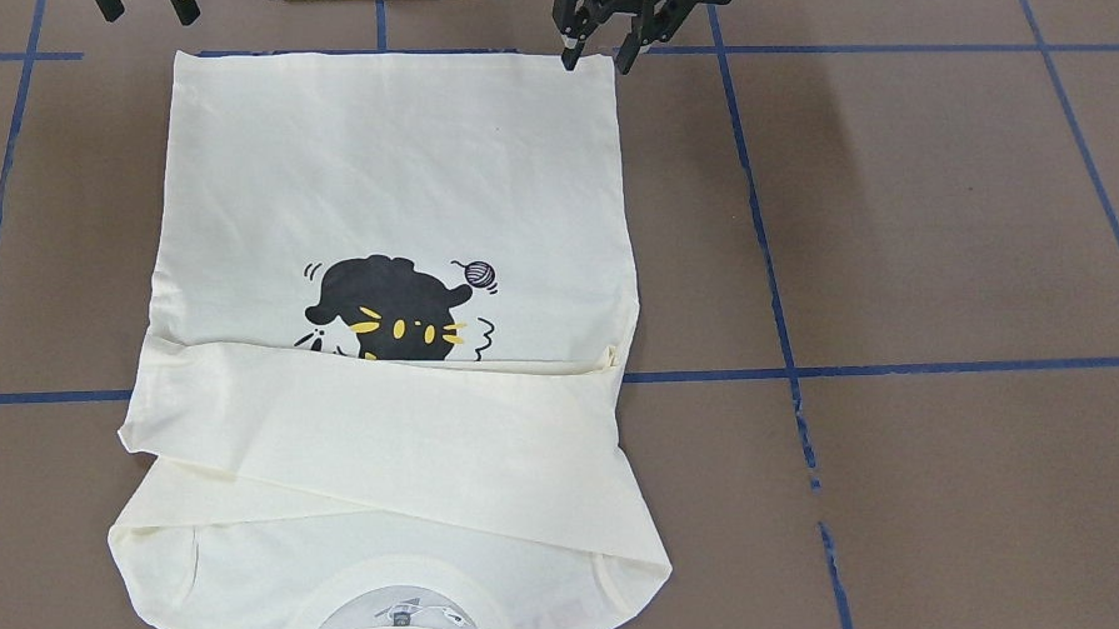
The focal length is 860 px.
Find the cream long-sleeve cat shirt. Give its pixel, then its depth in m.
(381, 424), 0.812 m
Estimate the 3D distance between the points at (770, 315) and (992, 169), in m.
0.335
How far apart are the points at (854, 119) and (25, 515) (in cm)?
95.7
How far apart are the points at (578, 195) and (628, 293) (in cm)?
12.4
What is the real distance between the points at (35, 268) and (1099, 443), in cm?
106.8
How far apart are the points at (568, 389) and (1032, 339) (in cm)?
49.3
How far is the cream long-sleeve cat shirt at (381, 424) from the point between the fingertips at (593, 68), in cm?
41.4
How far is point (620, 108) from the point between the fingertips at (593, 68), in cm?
11.2
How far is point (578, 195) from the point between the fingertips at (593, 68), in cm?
13.7
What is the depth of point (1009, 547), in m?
0.796
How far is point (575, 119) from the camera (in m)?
0.971
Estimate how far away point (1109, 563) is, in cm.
79.0
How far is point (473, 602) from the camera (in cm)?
75.3
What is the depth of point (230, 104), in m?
0.958
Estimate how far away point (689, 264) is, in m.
0.906
